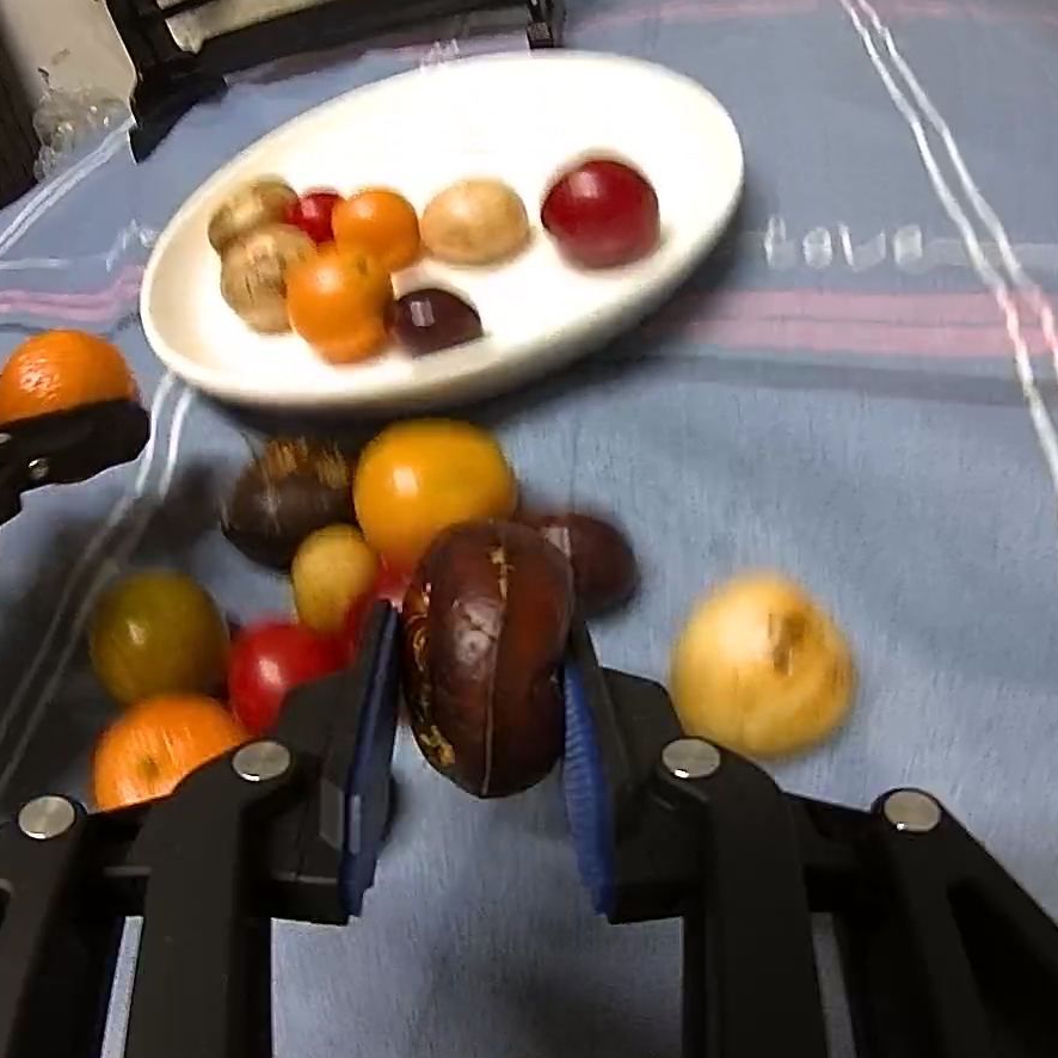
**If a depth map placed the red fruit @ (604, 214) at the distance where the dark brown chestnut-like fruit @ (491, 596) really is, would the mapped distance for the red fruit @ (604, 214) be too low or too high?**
Too low.

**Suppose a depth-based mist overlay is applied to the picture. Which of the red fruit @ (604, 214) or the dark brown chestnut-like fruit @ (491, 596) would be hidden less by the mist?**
The dark brown chestnut-like fruit.

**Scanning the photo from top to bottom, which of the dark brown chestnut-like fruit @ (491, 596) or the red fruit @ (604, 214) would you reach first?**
The red fruit.

